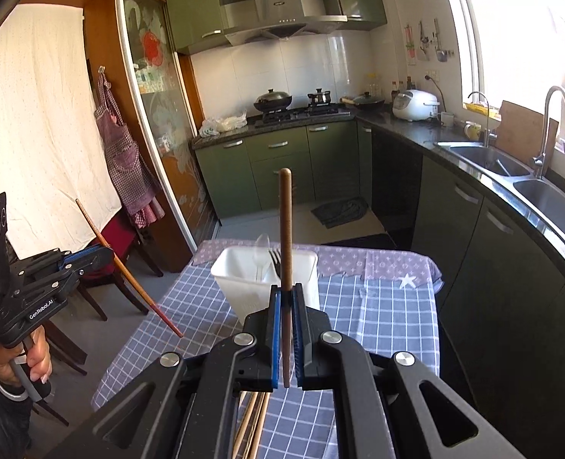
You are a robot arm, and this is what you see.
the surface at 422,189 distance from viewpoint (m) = 0.9
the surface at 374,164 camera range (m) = 1.5
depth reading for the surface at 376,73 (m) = 1.8
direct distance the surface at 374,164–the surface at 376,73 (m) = 1.1
